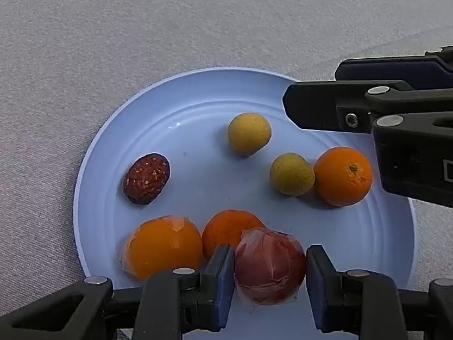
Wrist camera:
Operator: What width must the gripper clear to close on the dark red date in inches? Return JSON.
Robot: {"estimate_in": 1}
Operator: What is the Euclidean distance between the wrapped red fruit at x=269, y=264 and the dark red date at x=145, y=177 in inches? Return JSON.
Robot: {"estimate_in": 4}
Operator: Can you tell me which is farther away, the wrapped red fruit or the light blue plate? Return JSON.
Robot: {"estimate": "light blue plate"}
